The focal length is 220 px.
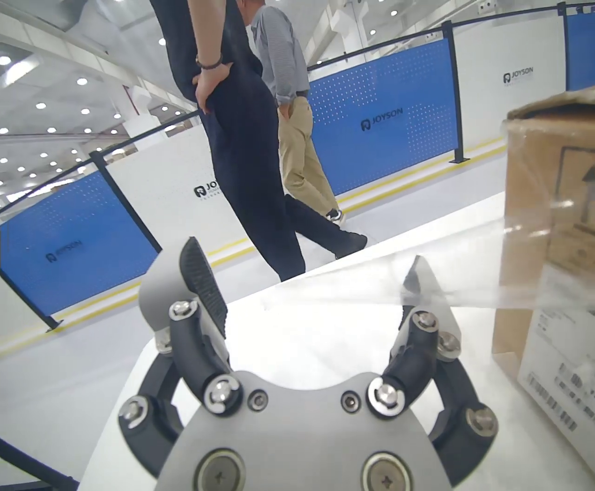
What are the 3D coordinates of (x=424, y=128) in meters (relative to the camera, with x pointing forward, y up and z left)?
(1.918, 1.036, -1.073)

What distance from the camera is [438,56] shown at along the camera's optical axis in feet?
5.522

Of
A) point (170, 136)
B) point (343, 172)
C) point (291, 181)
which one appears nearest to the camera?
point (291, 181)

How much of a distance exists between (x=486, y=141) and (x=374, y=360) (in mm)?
2781

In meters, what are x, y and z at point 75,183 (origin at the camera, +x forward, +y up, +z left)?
(1.600, 0.477, 1.751)

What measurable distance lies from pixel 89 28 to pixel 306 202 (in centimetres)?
396.7

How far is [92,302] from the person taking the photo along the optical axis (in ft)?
6.664

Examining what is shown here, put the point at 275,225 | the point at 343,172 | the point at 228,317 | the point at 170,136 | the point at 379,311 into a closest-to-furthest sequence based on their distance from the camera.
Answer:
the point at 379,311, the point at 228,317, the point at 275,225, the point at 170,136, the point at 343,172

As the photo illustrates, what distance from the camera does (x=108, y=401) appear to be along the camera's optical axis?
1025 millimetres

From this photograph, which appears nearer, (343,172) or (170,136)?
(170,136)

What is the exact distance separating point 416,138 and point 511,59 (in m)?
1.148

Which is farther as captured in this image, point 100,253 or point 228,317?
point 100,253

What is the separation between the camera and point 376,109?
1.801 m

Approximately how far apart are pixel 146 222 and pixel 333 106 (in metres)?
1.803

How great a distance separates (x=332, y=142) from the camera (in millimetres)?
1860

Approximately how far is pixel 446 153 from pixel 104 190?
2.966 meters

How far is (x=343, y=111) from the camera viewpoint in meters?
1.770

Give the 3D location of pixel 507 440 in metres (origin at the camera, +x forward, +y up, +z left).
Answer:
(0.113, -0.113, -0.119)

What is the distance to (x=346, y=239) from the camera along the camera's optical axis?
3.849 ft

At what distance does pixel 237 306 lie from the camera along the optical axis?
1.050ft

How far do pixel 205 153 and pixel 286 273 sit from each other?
132.2 cm

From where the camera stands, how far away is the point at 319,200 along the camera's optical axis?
4.897ft

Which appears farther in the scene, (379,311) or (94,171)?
(94,171)
